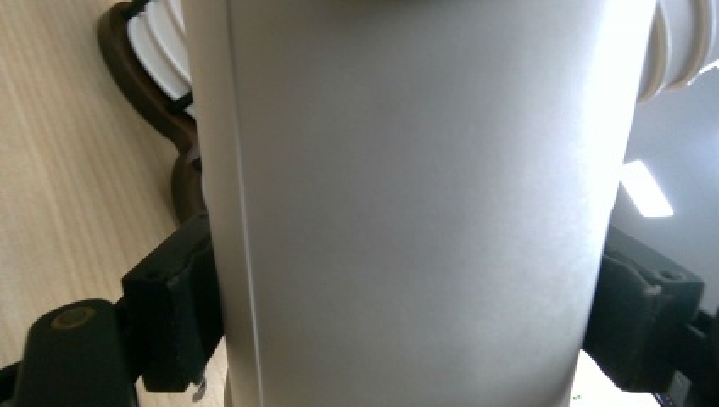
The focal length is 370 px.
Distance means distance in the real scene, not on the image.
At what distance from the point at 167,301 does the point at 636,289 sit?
3.13 inches

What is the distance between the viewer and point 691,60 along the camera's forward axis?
160 mm

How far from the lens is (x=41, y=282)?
0.405ft

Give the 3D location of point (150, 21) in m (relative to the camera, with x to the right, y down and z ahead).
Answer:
(-0.117, -0.103, 0.206)

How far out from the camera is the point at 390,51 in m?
0.045

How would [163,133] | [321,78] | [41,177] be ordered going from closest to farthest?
[321,78]
[41,177]
[163,133]

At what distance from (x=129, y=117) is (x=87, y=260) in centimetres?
9.3

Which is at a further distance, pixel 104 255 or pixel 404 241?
pixel 104 255

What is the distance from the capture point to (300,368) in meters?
0.062

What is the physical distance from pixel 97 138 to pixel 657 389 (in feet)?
0.715

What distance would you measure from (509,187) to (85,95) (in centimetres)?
20.7

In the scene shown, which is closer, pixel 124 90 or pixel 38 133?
pixel 38 133

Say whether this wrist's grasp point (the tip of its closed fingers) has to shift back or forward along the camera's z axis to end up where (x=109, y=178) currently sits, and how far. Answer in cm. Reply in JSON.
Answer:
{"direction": "forward", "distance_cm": 5.6}

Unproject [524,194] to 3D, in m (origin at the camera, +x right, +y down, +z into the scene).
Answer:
(0.023, -0.001, 0.051)

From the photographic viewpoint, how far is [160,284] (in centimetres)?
6.1

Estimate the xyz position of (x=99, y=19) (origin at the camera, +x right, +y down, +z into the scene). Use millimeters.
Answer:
(-153, -109, 216)

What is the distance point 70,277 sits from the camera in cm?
13.2

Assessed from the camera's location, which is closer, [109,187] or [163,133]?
[109,187]

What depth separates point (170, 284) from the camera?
0.061 m

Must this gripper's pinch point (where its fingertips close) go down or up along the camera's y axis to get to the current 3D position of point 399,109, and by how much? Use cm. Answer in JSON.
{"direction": "up", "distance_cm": 1.8}

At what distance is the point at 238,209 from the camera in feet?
0.184

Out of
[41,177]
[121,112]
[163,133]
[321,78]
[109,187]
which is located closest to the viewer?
[321,78]

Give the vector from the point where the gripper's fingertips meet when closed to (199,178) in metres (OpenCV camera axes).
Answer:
(-0.099, -0.020, 0.097)

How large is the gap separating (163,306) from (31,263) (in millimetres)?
99

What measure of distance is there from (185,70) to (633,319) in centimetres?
22.7

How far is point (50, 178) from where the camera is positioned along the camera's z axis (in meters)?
0.143

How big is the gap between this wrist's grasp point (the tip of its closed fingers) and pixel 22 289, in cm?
11.9
